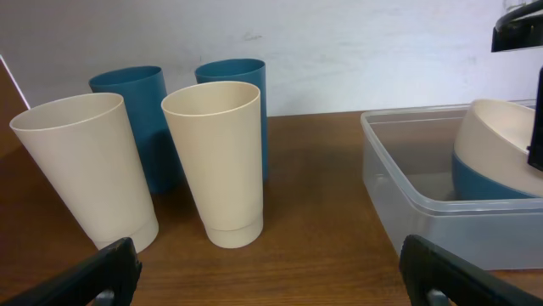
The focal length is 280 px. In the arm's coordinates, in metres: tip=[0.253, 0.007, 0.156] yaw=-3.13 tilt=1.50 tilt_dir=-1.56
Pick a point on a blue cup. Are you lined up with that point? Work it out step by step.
Blue cup: pixel (137, 82)
Spot straight below the gripper: below the image
Error right in the image ~ -0.160 m
Error up in the image ~ 0.257 m
Image right, in the arm's axes = (cos(yaw), sin(yaw)) = (cos(-3.13), sin(-3.13)) = (-1.000, -0.012)
Image up, in the arm's axes = (-sin(yaw), cos(yaw)) = (0.012, -1.000)
Move = error right * image right + error up * image up = -0.160 * (-1.000, -0.012) + 0.257 * (0.012, -1.000) = (0.163, -0.255) m
Goal = tip + move = (0.253, 0.007) + (0.163, -0.255) = (0.416, -0.248) m
Length of the move = sqrt(0.163**2 + (-0.255)**2) = 0.303 m
Lined up (within 0.02 m)? 0.303 >= 0.02, so no
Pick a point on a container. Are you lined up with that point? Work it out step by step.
Container: pixel (489, 229)
Spot straight below the gripper: below the image
Error right in the image ~ 0.172 m
Error up in the image ~ 0.097 m
Image right, in the arm's axes = (cos(yaw), sin(yaw)) = (cos(-3.13), sin(-3.13)) = (-1.000, -0.012)
Image up, in the arm's axes = (-sin(yaw), cos(yaw)) = (0.012, -1.000)
Move = error right * image right + error up * image up = 0.172 * (-1.000, -0.012) + 0.097 * (0.012, -1.000) = (-0.171, -0.099) m
Goal = tip + move = (0.253, 0.007) + (-0.171, -0.099) = (0.082, -0.092) m
Length of the move = sqrt((-0.171)**2 + (-0.099)**2) = 0.198 m
Lined up (within 0.02 m)? 0.198 >= 0.02, so no
